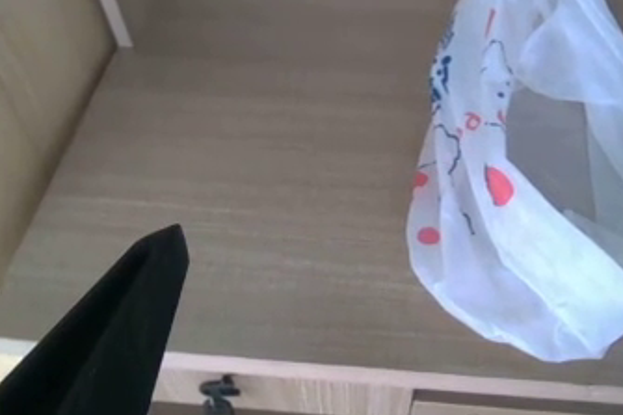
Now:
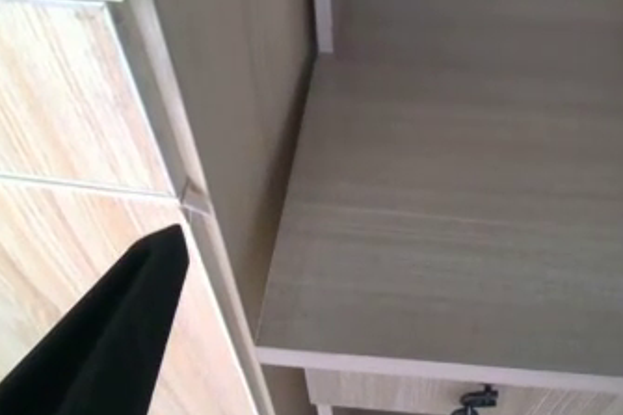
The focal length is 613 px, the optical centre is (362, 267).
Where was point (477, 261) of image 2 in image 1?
[219, 251]
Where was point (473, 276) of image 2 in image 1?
[211, 265]
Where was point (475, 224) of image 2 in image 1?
[228, 214]
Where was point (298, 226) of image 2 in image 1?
[51, 217]
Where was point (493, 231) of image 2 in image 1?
[244, 221]
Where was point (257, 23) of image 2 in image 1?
out of view
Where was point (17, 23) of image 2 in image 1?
out of view
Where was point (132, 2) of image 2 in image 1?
out of view
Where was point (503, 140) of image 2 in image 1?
[279, 131]
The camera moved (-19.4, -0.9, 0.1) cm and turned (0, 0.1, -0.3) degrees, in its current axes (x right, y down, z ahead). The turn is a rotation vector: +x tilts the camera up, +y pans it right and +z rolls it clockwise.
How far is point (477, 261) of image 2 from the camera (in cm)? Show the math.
Match in image 1: (219, 251)
Lens distortion: small
Corrected for the turn = (219, 251) rotated by (0, -0.1, 0.3) degrees = (218, 250)
Disparity in x = 218 - 477 = -259 px
Pixels from centre = 218 - 362 = -144 px
Depth = (focal length · move right - pixels from centre · move ahead) / disparity = (613 · (-19.4) - (-144) · 0.1) / (-259) = (-11892.2 - (-14.4)) / (-259) = -11877.8 / (-259) = 45.9 cm
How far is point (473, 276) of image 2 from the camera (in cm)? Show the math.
Match in image 1: (211, 265)
Lens distortion: small
Corrected for the turn = (211, 265) rotated by (0, -0.1, 0.3) degrees = (210, 264)
Disparity in x = 210 - 473 = -263 px
Pixels from centre = 210 - 362 = -152 px
Depth = (focal length · move right - pixels from centre · move ahead) / disparity = (613 · (-19.4) - (-152) · 0.1) / (-263) = (-11892.2 - (-15.2)) / (-263) = -11877 / (-263) = 45.2 cm
